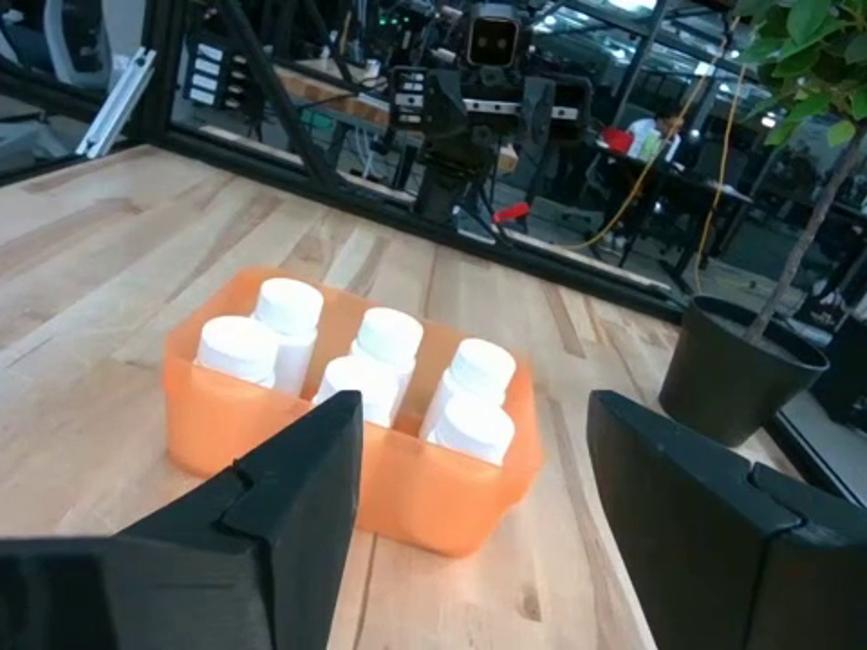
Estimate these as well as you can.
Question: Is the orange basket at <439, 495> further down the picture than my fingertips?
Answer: Yes.

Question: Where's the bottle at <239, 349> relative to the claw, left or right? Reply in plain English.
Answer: The bottle at <239, 349> lies to the gripper's left.

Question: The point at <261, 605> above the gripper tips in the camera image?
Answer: No.

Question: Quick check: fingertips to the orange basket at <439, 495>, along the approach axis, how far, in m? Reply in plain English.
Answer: Looking down the gripper's axis, the fingertips are behind the orange basket at <439, 495> by 0.130 m.

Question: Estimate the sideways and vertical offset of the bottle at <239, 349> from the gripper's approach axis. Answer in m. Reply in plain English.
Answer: In the gripper's frame, pointing the fingers straight at the bottle at <239, 349> calls for a shift of 0.097 m to the left and 0.046 m down.

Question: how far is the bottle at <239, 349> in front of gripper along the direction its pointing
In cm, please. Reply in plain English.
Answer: The along-axis distance from the fingertips to the bottle at <239, 349> works out to 14.4 cm.

